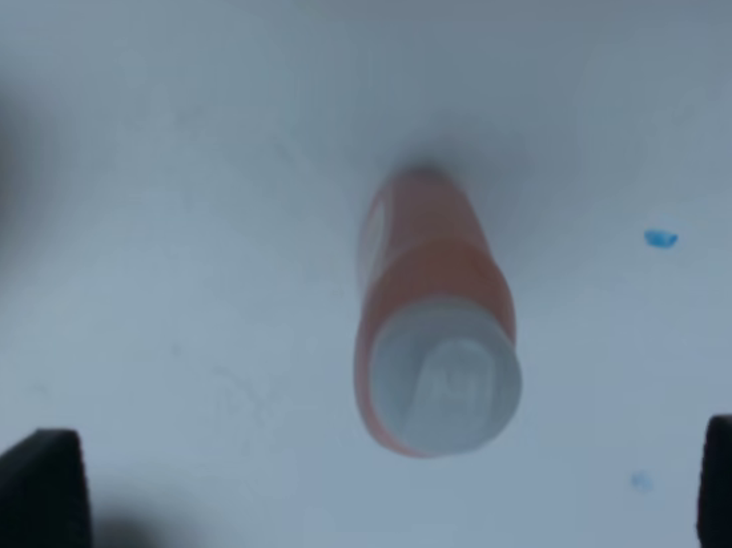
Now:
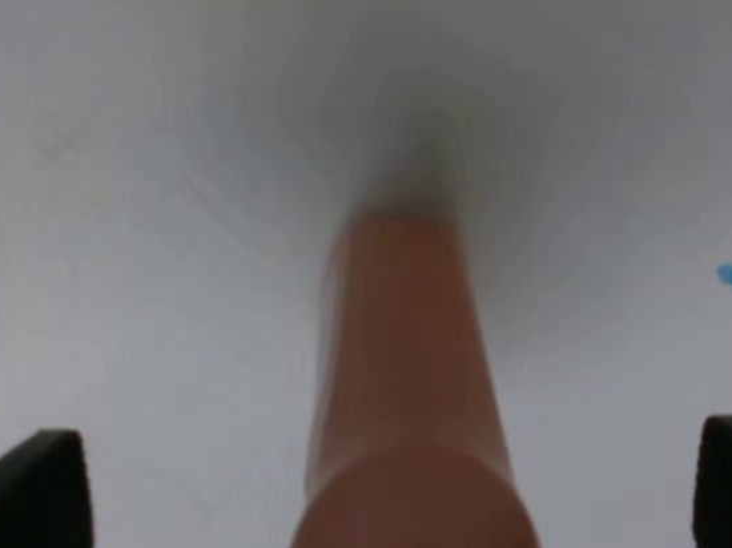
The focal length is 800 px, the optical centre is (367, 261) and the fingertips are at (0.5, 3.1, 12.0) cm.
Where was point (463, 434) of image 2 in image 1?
[470, 239]
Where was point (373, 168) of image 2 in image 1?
[407, 146]
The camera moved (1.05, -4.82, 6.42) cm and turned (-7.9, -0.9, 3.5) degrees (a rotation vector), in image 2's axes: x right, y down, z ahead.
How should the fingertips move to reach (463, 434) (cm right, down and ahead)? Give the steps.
In image 1: (470, 239)
Lens distortion: small
Corrected for the turn = (470, 239) rotated by (7.9, 0.9, -3.5) degrees = (479, 121)
Parallax in y = 121 - 434 = -313 px
Pixels from centre = 121 - 261 = -140 px
Depth = (focal length · move down - pixels from centre · move ahead) / parallax = (800 · (-4.82) - (-140) · 6.42) / (-313) = (-3856 - (-898.8)) / (-313) = -2957.2 / (-313) = 9.4 cm
Right of the camera = (x - centre x) · depth / focal length = (463 - 367) · 9.4 / 800 = 1.1 cm
Down from the camera = (y - centre y) · depth / focal length = (434 - 261) · 9.4 / 800 = 2.0 cm
From the fingertips = (right, down, depth) - fingertips = (1.1, 2.0, 9.4) - (0.5, 3.1, 12.0) = (0.6, -1.1, -2.6) cm
Would closing now pinch that exact spot? no
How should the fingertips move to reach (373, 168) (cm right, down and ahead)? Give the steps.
In image 1: (407, 146)
Lens distortion: small
Corrected for the turn = (407, 146) rotated by (7.9, 0.9, -3.5) degrees = (410, 28)
Parallax in y = 28 - 168 = -140 px
Pixels from centre = 28 - 261 = -233 px
Depth = (focal length · move down - pixels from centre · move ahead) / parallax = (800 · (-4.82) - (-233) · 6.42) / (-140) = (-3856 - (-1495.86)) / (-140) = -2360.14 / (-140) = 16.9 cm
Right of the camera = (x - centre x) · depth / focal length = (373 - 367) · 16.9 / 800 = 0.1 cm
Down from the camera = (y - centre y) · depth / focal length = (168 - 261) · 16.9 / 800 = -2.0 cm
From the fingertips = (right, down, depth) - fingertips = (0.1, -2.0, 16.9) - (0.5, 3.1, 12.0) = (-0.4, -5.1, 4.9) cm
Would closing now pinch that exact spot? no
